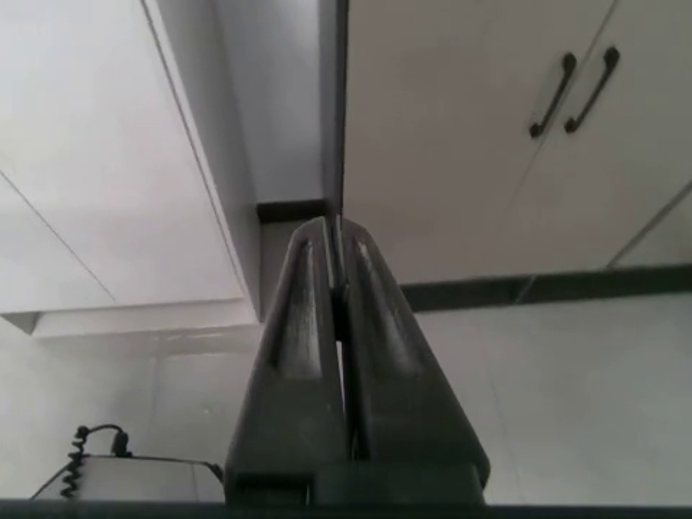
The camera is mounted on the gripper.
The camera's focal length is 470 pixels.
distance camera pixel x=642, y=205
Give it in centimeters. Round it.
about 98 centimeters
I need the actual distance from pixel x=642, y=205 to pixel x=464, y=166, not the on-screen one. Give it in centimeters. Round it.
about 39 centimeters
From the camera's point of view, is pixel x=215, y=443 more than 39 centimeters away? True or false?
true
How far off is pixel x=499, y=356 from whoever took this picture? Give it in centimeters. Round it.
about 109 centimeters
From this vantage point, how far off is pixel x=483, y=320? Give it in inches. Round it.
about 44 inches
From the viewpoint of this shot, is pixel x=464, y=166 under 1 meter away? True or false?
true
